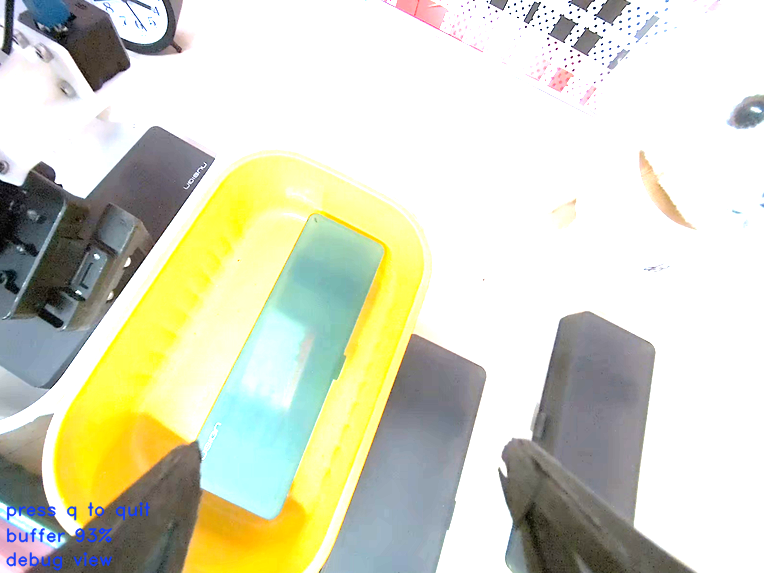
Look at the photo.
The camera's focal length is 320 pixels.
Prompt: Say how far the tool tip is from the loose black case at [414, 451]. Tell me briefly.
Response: From the fingertips, the distance to the loose black case at [414, 451] comes to 152 mm.

